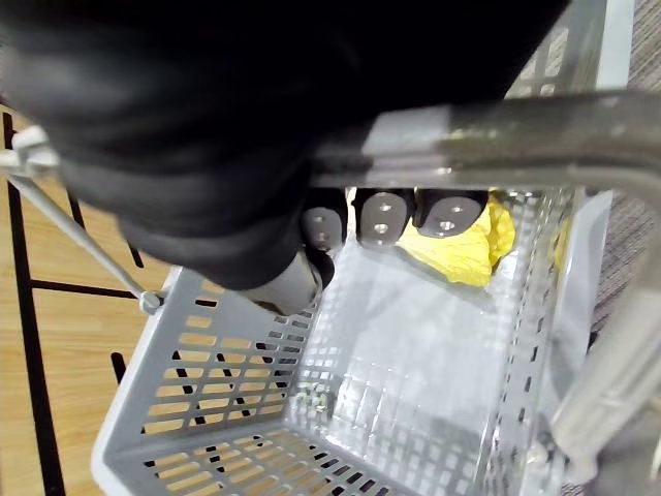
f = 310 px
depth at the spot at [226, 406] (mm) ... 312
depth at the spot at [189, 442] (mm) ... 274
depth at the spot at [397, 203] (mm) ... 82
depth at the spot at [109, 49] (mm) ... 40
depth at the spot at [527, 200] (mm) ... 318
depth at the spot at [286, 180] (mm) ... 62
